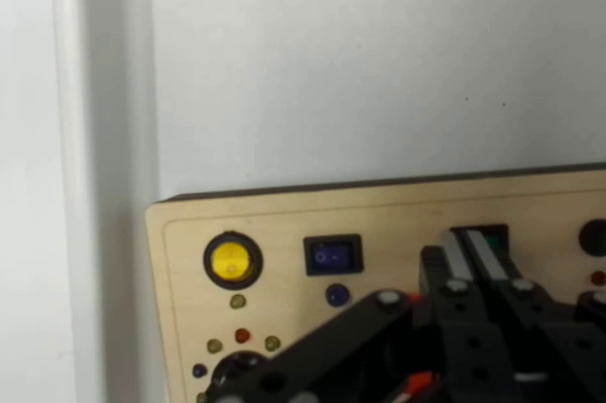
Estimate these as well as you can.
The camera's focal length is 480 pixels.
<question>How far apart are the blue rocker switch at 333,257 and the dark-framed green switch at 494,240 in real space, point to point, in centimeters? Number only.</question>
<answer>5.8</answer>
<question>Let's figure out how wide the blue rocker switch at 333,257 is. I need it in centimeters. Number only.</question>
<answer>1.4</answer>
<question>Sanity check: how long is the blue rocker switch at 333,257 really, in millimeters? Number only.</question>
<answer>21</answer>
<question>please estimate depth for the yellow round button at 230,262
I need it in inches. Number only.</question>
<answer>6.9</answer>
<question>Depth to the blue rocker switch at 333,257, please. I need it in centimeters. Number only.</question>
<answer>17.3</answer>
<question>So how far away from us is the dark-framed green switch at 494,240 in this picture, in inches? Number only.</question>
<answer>6.7</answer>
